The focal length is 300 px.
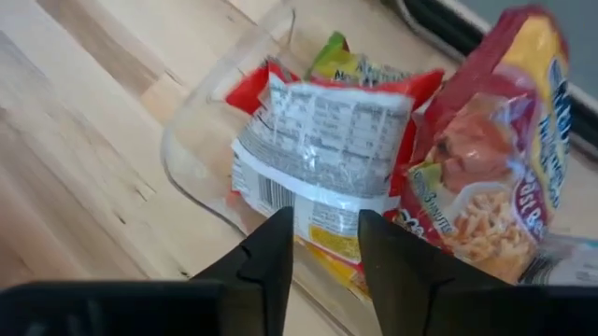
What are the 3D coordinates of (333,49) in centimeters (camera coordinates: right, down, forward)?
(2.6, -9.0, 23.0)

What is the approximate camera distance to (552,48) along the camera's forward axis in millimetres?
135

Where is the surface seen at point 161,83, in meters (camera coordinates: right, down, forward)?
(-0.129, -0.080, 0.283)

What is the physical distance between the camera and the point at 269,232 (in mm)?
81

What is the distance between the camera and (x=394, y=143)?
0.15 m

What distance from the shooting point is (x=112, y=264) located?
25.6 centimetres

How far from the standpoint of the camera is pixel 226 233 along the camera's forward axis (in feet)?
0.84

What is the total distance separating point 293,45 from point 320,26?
3.1 centimetres

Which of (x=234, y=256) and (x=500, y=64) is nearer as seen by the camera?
(x=234, y=256)

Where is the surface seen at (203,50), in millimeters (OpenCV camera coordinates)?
(-91, -112, 287)

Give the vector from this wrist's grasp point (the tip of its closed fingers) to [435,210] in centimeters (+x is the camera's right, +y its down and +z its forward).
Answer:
(4.4, -0.2, 1.2)

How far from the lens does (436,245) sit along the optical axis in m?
0.13

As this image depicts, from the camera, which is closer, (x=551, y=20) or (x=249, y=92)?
(x=551, y=20)

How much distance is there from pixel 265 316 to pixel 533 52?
0.15m

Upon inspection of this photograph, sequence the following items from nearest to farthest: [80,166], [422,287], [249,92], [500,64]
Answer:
[422,287] → [500,64] → [249,92] → [80,166]

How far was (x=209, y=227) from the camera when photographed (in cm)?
25.7

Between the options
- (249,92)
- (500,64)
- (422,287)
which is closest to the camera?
(422,287)

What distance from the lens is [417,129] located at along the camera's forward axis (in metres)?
0.15

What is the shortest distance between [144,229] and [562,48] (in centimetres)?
30.3

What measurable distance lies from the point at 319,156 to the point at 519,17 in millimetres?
113

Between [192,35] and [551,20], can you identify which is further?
[192,35]

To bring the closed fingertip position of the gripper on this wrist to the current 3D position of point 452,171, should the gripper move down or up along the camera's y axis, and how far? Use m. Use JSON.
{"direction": "up", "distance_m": 0.018}

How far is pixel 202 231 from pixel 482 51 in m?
0.23

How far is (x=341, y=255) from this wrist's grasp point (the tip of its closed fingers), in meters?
0.07

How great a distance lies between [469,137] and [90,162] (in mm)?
299

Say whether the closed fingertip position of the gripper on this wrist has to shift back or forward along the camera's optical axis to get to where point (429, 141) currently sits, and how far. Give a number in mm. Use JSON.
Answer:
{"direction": "forward", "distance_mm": 19}

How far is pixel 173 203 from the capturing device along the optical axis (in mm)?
262
